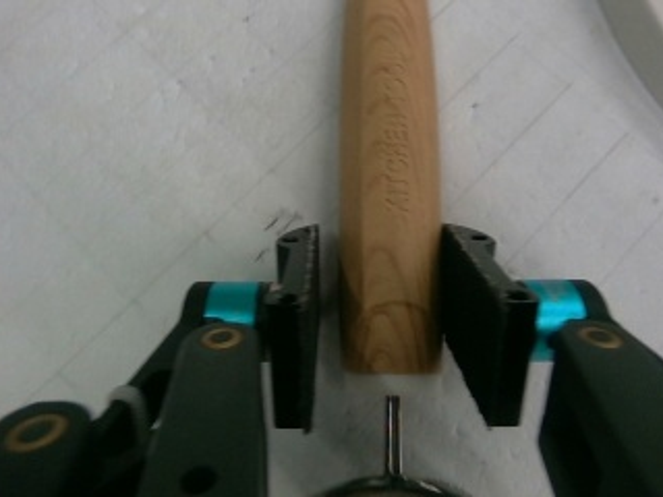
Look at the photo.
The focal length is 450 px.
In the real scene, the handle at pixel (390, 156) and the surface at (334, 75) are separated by 0.035 m, point to point.
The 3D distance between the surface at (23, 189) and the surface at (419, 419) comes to 0.113 m.
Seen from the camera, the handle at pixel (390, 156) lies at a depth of 0.098 m.
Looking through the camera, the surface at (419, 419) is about 0.102 m away.
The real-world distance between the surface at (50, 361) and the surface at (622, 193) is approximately 0.145 m.
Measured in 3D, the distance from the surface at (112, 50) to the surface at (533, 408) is 0.140 m.
